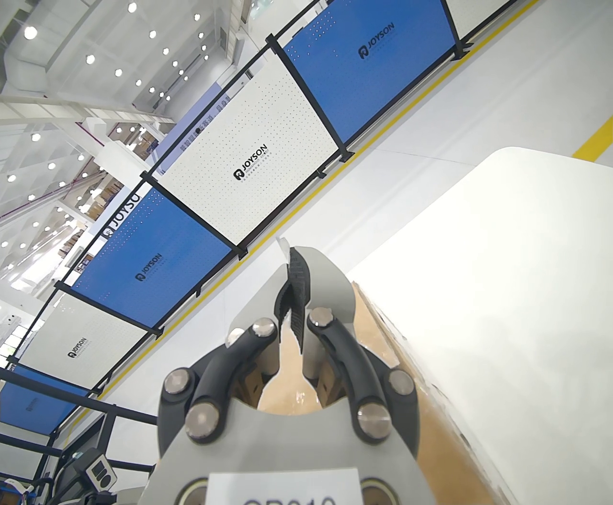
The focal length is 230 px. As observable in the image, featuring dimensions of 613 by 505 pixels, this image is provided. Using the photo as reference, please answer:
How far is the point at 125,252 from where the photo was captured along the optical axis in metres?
2.159

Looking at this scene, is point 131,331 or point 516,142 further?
point 131,331

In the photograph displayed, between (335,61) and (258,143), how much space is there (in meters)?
0.949

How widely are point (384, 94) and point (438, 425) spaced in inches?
103.55

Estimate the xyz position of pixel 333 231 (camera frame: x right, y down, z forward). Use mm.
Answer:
(247, -128, 1765)

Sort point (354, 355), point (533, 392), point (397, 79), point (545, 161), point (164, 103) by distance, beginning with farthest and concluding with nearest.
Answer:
point (164, 103), point (397, 79), point (545, 161), point (533, 392), point (354, 355)

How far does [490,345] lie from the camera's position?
0.281 metres

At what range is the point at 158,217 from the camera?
2.088 meters

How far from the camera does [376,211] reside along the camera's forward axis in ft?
5.166

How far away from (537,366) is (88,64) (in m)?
6.820

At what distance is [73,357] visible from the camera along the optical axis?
251.1 cm

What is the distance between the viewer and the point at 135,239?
2.126 m

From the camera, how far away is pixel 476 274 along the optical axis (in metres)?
0.339

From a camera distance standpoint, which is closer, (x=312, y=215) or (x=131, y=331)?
(x=312, y=215)

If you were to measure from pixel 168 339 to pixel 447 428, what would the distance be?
301.9cm

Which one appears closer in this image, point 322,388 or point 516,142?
point 322,388

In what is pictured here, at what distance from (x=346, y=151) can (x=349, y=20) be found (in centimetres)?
104.2

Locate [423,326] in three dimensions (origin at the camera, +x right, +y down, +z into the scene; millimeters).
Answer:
(186, 117, 347)

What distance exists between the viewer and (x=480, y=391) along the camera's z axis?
0.859 feet

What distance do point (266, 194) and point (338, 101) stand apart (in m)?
1.065

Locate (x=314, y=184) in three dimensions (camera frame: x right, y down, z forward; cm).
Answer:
(15.1, -66.2, 242.2)

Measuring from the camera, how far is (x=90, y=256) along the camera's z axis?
2086mm

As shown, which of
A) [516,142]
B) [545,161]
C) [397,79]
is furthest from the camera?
[397,79]
